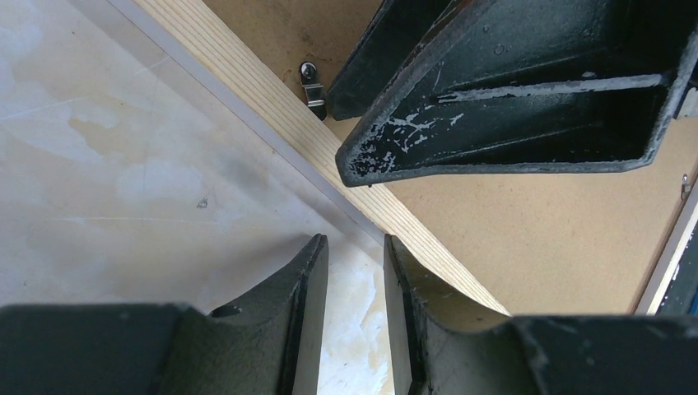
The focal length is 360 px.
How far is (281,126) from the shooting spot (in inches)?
4.78

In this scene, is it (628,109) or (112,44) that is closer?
(628,109)

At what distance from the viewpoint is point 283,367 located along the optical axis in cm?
6.3

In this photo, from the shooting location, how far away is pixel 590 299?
0.255 metres

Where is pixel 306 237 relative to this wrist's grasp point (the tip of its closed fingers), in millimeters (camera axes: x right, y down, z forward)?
(-21, -2, 2)

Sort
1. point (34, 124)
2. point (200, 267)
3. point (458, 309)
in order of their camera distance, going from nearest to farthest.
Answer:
point (458, 309) → point (34, 124) → point (200, 267)

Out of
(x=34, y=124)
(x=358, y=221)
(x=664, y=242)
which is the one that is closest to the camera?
(x=34, y=124)

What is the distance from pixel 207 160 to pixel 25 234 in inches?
2.24

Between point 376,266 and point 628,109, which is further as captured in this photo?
point 376,266

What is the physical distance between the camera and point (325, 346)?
161mm

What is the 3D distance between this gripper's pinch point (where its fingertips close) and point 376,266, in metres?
0.028

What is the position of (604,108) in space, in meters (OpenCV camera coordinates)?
(0.066, -0.024, 0.093)

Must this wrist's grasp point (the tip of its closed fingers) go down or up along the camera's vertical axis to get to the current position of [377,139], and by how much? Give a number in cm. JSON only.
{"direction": "up", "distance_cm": 3.5}

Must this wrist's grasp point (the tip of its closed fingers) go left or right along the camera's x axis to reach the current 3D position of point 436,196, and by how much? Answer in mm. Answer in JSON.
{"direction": "right", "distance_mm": 39}

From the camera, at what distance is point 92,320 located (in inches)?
1.28

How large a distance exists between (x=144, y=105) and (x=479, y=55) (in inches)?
4.14

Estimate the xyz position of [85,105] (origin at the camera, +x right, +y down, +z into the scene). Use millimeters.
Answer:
(-84, -29, 110)

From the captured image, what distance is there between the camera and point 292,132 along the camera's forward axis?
12.4cm

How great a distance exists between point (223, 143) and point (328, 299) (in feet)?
0.264

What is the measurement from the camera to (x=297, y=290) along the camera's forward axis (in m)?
0.088

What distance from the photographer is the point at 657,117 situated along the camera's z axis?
0.080m

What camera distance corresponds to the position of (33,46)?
0.102 metres

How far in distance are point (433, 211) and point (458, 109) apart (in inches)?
3.37

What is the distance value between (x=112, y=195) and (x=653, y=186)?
0.365 m

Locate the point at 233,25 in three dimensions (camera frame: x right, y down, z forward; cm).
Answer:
(-4.1, -5.8, 11.9)

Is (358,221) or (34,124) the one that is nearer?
(34,124)

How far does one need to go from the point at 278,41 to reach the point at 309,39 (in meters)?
0.012
